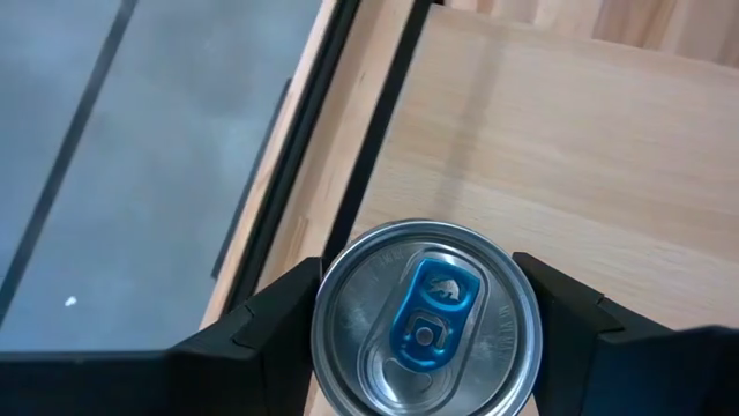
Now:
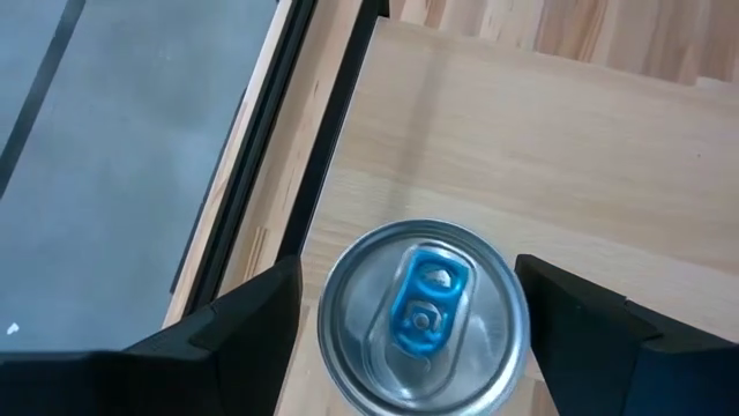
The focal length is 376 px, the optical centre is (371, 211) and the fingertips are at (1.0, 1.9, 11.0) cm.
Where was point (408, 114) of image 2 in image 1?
[460, 106]
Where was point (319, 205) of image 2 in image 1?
[366, 197]
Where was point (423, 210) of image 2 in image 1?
[471, 206]
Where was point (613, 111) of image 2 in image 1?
[677, 103]
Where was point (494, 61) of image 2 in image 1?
[555, 49]
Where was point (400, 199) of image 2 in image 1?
[449, 193]
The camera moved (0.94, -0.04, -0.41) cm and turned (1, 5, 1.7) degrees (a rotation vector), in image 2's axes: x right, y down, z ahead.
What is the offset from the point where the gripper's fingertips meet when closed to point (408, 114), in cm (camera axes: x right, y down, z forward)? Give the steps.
Match in image 1: (460, 106)
Lens distortion: small
Without the rotation = (460, 106) rotated by (-1, -5, -1.7) degrees = (423, 113)
Shift in x = 423 - 408 = 15 px
Pixels from centre = 423 - 371 = 52 px
Depth = (focal length * move right - pixels from centre * move ahead) / shift = (376 * 0.94 - 52 * (-0.41)) / 15 = (353.44 - (-21.32)) / 15 = 374.76 / 15 = 25.0 cm
Right of the camera = (x - centre x) * depth / focal length = (408 - 371) * 25.0 / 376 = 2.5 cm
Down from the camera = (y - centre y) * depth / focal length = (114 - 211) * 25.0 / 376 = -6.4 cm
Offset = (right, down, depth) - fingertips = (2.5, -6.4, 25.0) - (1.0, 1.9, 11.0) = (1.5, -8.3, 14.0) cm
Is that point where the fingertips would close? no
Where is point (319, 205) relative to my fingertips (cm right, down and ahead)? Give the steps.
Match in image 1: (366, 197)
Lens distortion: small
Without the rotation = (366, 197) rotated by (-1, -5, -1.7) degrees = (333, 204)
Shift in x = 333 - 319 = 14 px
Pixels from centre = 333 - 371 = -38 px
Depth = (focal length * move right - pixels from centre * move ahead) / shift = (376 * 0.94 - (-38) * (-0.41)) / 14 = (353.44 - 15.58) / 14 = 337.86 / 14 = 24.1 cm
Right of the camera = (x - centre x) * depth / focal length = (319 - 371) * 24.1 / 376 = -3.3 cm
Down from the camera = (y - centre y) * depth / focal length = (205 - 211) * 24.1 / 376 = -0.4 cm
Offset = (right, down, depth) - fingertips = (-3.3, -0.4, 24.1) - (1.0, 1.9, 11.0) = (-4.3, -2.3, 13.1) cm
Is that point where the fingertips would close? no
